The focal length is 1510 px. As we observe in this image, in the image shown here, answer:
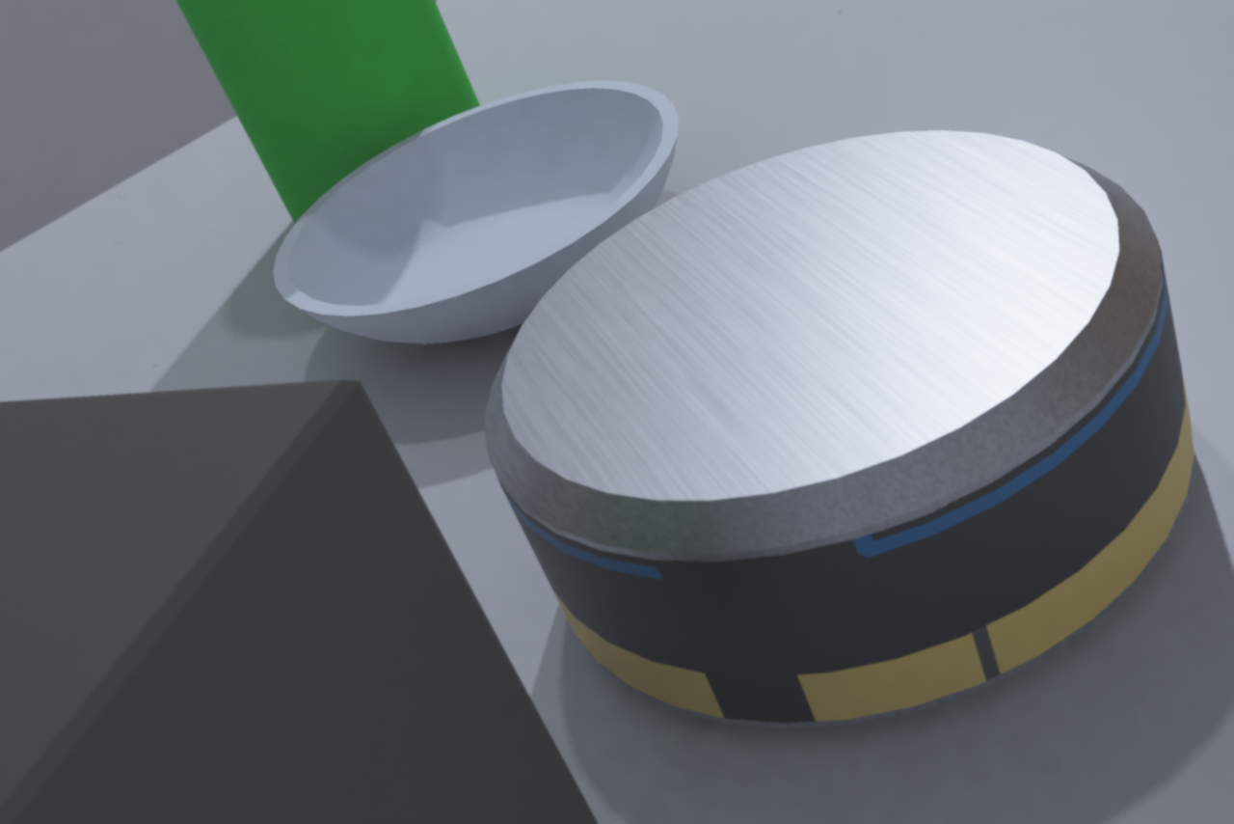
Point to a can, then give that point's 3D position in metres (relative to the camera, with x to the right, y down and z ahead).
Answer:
(850, 427), at (0.025, 0.002, 0.160)

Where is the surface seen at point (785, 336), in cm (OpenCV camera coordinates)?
(2.0, -0.9, 17.8)

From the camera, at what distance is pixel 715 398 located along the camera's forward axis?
0.173 m

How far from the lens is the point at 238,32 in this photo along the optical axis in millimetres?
310

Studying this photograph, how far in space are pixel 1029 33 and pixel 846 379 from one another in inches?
6.47

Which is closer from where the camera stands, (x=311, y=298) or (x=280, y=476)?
(x=280, y=476)

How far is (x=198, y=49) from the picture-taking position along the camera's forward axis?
2865 mm

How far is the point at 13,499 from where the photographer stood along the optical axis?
11.5 cm

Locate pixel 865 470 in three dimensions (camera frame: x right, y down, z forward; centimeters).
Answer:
(2.5, 0.6, 15.3)

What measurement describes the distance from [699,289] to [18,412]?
9.2 centimetres

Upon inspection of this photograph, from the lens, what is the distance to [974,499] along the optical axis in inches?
6.02

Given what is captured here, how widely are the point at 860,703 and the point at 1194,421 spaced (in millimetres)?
64

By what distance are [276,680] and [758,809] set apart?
0.081 metres

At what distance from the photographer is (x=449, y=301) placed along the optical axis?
0.825ft

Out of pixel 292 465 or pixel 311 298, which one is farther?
pixel 311 298

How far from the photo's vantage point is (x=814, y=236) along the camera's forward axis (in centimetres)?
19.5

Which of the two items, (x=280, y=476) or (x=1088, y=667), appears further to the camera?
(x=1088, y=667)

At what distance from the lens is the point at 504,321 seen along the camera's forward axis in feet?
0.864
